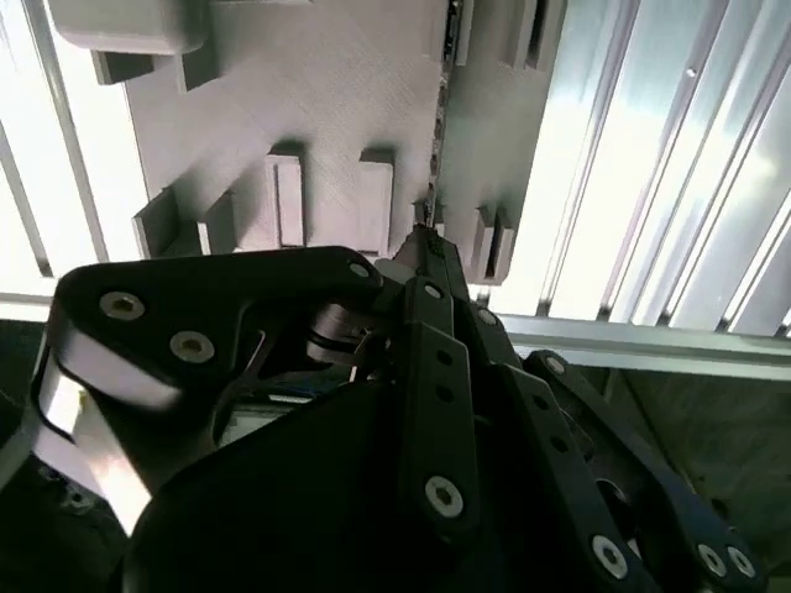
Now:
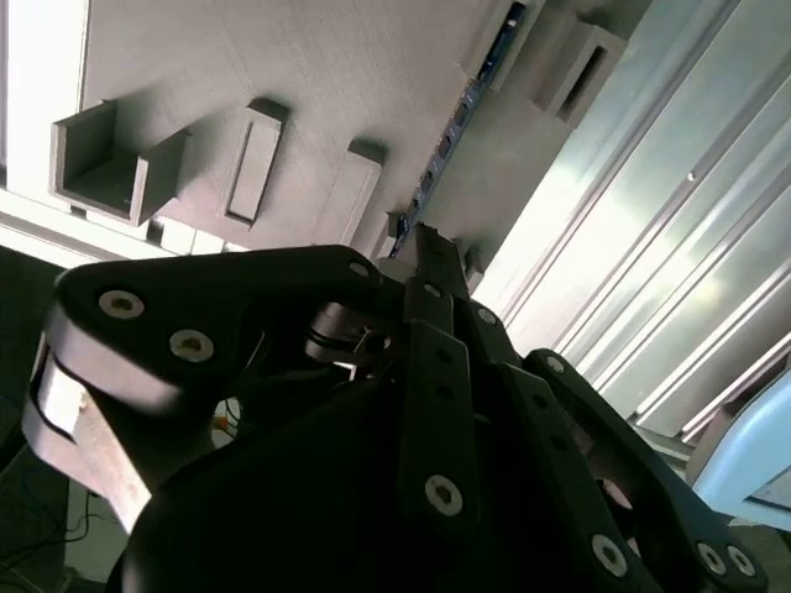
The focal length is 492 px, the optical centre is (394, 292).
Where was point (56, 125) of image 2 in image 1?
[134, 218]
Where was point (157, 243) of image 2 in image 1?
hidden
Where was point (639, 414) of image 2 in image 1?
[728, 320]
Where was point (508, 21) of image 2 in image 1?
[452, 3]
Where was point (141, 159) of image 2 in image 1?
[200, 223]
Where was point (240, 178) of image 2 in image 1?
[282, 214]
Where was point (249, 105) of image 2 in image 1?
[269, 152]
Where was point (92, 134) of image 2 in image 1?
[162, 217]
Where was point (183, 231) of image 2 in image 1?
hidden
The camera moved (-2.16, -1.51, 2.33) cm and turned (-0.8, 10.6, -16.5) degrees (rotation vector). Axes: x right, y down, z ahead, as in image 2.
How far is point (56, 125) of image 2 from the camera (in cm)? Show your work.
In image 1: (134, 218)
Lens distortion: small
Corrected for the turn = (134, 218) rotated by (0.8, -10.6, 16.5) degrees = (42, 108)
Disparity in y = 108 − 125 = -17 px
Pixels from centre = 108 − 292 = -184 px
Depth = (focal length × move down − pixels from centre × move ahead) / disparity = (492 × (-1.51) − (-184) × 2.33) / (-17) = (-742.92 − (-428.72)) / (-17) = -314.2 / (-17) = 18.5 cm
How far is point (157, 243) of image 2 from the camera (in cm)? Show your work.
In image 1: hidden, so can't triangulate
Depth ≈ 26.8 cm
